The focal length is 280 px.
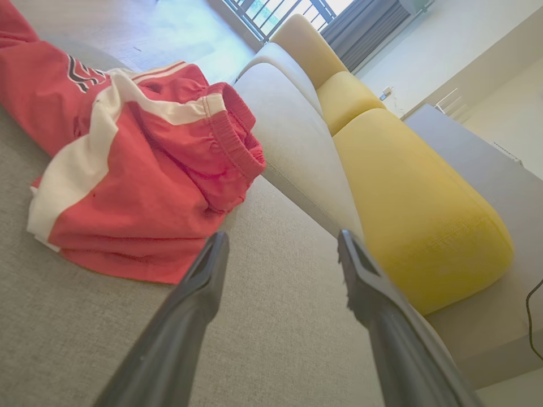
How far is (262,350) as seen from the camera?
0.245 meters

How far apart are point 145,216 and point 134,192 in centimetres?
1.7

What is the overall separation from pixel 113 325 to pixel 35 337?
0.040 m

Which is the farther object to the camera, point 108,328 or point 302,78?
point 302,78

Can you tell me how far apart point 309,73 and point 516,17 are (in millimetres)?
1610

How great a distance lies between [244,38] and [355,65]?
4.680 feet

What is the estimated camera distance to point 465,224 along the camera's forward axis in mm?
728

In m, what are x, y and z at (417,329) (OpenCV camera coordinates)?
(0.035, 0.030, 0.063)

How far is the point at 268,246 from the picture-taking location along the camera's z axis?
0.345m

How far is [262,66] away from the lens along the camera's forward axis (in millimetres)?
1395

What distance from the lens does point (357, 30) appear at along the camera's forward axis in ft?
10.953

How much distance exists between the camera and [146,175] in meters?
0.188

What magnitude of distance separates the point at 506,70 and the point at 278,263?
7.187 ft

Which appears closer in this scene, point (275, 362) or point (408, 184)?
point (275, 362)

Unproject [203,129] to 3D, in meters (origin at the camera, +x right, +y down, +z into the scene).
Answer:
(-0.055, -0.060, 0.230)

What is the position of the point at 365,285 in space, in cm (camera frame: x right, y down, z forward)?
(2.7, 2.3, 7.7)

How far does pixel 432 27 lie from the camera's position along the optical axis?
2.480 m

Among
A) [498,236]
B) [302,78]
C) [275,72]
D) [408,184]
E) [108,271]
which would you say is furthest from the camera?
[302,78]

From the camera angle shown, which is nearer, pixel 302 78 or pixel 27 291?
pixel 27 291

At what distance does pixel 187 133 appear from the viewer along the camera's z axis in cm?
22.8

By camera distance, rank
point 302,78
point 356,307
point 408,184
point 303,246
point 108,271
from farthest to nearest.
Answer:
point 302,78 > point 408,184 > point 303,246 > point 108,271 > point 356,307

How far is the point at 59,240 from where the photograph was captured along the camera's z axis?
16.8 cm

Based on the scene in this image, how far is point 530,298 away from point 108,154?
1.046 meters
